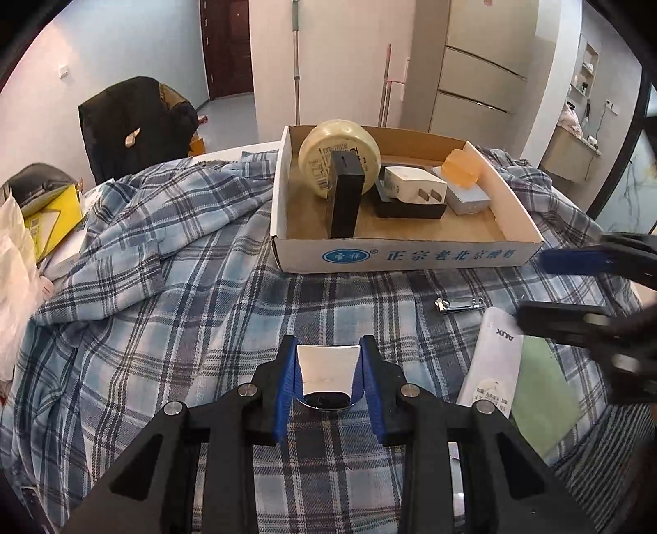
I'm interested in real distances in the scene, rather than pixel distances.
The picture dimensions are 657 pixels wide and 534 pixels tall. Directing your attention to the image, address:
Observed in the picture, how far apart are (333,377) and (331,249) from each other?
0.266 ft

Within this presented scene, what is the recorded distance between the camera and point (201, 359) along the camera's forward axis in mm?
142

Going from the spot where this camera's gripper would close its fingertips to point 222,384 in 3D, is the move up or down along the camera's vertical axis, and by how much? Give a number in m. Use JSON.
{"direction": "down", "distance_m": 0.029}

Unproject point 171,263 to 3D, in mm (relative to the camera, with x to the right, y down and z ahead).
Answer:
(-134, -12, 187)

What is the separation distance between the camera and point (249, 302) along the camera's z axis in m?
0.156

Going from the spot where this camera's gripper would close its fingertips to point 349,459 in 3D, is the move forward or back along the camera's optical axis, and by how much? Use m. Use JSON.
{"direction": "back", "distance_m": 0.019}

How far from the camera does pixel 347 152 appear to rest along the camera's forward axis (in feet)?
0.538

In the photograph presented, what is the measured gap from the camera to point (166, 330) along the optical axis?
0.151 m

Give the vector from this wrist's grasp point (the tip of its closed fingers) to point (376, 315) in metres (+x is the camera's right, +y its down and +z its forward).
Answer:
(0.032, -0.010, 0.031)

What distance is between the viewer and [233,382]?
0.135 m

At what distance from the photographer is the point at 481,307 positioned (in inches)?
6.82

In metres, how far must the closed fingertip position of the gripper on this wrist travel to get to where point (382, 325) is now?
0.045

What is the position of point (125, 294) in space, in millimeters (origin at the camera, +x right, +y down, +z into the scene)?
(-161, 13, 152)

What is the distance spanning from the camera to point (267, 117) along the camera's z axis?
52.57 inches

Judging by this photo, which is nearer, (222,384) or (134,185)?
(222,384)

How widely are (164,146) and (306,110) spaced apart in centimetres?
86.6

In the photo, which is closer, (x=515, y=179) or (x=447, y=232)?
(x=447, y=232)

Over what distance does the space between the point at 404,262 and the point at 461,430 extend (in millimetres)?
132

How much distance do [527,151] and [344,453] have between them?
1.898 meters

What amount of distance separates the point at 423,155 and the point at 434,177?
4.33 inches

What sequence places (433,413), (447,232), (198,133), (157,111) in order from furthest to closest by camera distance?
(198,133) > (157,111) > (447,232) > (433,413)

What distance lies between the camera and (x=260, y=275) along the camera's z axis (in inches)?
6.61

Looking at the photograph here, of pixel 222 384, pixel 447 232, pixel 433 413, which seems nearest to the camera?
pixel 433 413

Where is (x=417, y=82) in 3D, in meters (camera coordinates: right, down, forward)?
(0.497, -1.089, 1.032)

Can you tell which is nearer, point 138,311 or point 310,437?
point 310,437

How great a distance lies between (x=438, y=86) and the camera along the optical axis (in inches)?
33.47

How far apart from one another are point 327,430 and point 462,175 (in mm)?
260
